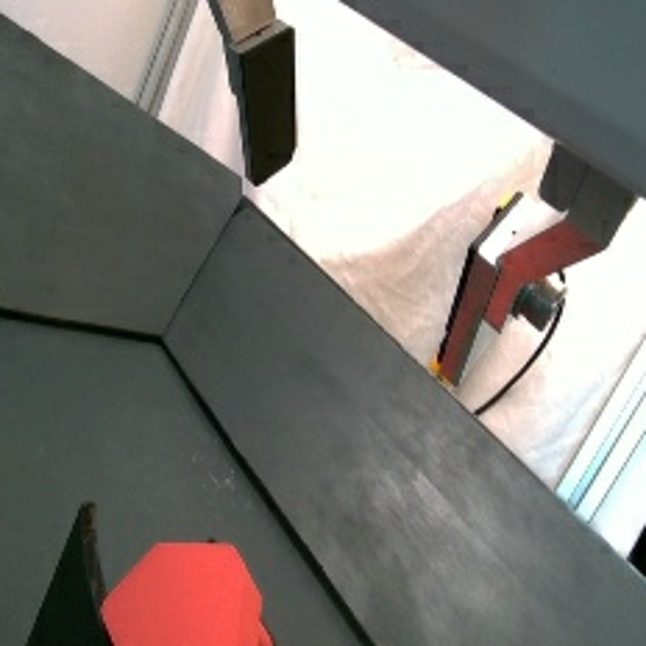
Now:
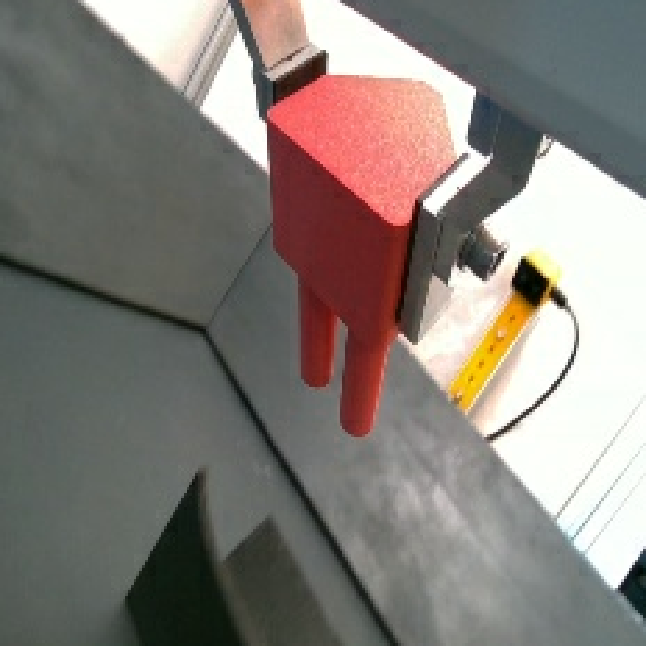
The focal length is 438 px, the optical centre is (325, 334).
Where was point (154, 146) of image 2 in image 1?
[82, 149]
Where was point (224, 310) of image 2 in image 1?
[181, 316]
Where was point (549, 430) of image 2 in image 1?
[543, 392]
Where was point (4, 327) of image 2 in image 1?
out of view
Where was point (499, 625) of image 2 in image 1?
[495, 618]
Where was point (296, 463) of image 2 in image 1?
[262, 470]
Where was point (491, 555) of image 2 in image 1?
[483, 540]
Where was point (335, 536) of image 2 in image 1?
[307, 544]
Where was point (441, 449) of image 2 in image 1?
[422, 431]
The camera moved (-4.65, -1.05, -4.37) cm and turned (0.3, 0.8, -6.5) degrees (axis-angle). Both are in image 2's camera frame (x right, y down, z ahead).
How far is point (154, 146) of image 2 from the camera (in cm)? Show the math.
Match in image 1: (82, 149)
Lens distortion: small, but non-square pixels can throw off triangulation
Depth: about 48.8 cm
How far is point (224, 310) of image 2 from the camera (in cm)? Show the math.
Match in image 1: (181, 316)
Lens distortion: small
With the camera's turn undone = (181, 316) rotated by (-0.3, -0.8, 6.5) degrees = (177, 302)
Parallax in x = 177 - 224 = -47 px
Pixels from centre = 177 - 325 = -148 px
Depth = (focal length * move right - pixels from centre * move ahead) / parallax = (438 * (-4.65) - (-148) * (-4.37)) / (-47) = (-2036.7 - 646.76) / (-47) = -2683.46 / (-47) = 57.1 cm
